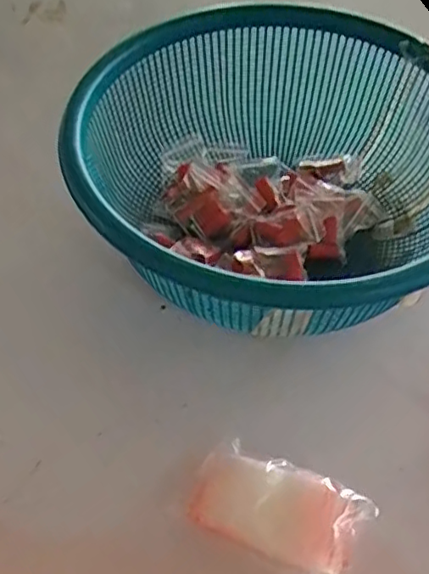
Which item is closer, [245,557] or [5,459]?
[245,557]

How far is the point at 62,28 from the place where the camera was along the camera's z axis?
78.0 cm

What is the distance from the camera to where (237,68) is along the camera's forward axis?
1.690 feet

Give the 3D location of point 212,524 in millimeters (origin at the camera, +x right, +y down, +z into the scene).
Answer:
(-1, 135, 343)

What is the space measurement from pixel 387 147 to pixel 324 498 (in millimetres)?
303

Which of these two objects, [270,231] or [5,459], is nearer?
[5,459]

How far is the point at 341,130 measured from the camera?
533mm

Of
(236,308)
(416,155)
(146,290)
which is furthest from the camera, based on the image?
(416,155)

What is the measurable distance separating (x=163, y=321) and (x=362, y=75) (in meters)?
0.264

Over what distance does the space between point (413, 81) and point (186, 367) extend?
29.1 centimetres

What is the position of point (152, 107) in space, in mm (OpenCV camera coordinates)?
(-49, -142, 497)

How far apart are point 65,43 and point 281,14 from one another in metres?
0.417

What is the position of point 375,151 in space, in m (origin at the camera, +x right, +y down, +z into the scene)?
(0.136, -0.114, 0.524)

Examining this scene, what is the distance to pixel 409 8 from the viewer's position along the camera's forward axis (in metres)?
1.107

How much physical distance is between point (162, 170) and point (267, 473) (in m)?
0.278

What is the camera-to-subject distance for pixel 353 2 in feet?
3.537

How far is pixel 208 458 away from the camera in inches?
14.50

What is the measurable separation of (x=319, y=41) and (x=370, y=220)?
0.507ft

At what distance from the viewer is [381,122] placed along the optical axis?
1.700ft

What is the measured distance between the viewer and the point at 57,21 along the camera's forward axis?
0.761 m

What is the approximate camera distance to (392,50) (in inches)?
19.42

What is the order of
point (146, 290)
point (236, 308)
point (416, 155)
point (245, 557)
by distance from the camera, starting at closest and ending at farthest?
point (245, 557), point (236, 308), point (146, 290), point (416, 155)
